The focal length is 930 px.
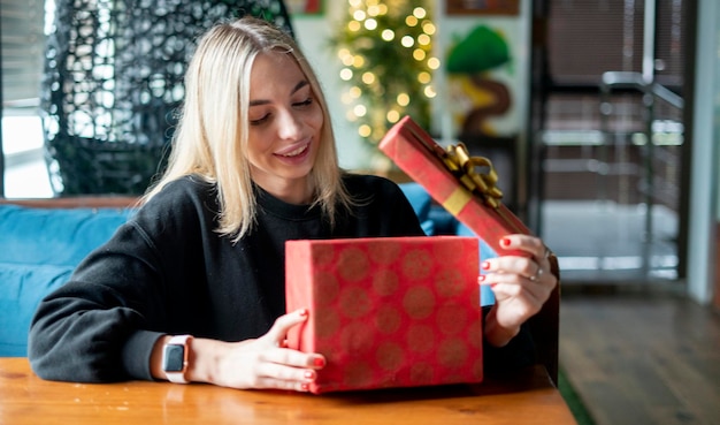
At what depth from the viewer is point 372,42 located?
595 cm

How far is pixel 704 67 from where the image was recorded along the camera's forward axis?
15.1 ft

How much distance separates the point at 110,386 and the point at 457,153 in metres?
0.54

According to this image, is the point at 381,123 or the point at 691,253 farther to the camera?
the point at 381,123

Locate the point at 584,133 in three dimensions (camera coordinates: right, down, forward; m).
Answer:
(1.91, -0.67, 7.90)

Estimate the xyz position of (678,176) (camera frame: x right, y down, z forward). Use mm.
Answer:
(1647, -185, 4820)

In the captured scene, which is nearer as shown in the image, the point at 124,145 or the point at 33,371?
the point at 33,371

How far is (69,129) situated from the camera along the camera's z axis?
240 centimetres

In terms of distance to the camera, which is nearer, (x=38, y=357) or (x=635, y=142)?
(x=38, y=357)

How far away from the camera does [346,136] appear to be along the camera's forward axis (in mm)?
6668

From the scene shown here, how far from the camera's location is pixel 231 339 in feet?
4.76

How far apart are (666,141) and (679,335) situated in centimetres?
378

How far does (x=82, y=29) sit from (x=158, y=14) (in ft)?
0.67

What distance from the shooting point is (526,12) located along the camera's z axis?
17.8ft

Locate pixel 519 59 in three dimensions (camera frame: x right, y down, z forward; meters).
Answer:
(0.93, -0.89, 5.45)

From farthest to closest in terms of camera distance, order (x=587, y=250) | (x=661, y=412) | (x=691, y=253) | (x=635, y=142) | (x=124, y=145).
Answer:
(x=635, y=142) → (x=587, y=250) → (x=691, y=253) → (x=661, y=412) → (x=124, y=145)

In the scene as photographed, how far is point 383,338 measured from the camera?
3.60 ft

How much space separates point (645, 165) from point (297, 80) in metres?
4.21

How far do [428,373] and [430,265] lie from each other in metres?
0.14

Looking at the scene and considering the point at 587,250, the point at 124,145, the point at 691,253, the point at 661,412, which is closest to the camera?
the point at 124,145

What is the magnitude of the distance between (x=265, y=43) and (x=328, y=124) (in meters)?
0.17

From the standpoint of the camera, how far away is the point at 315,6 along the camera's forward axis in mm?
6613

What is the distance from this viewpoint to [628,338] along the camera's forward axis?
3.99 metres
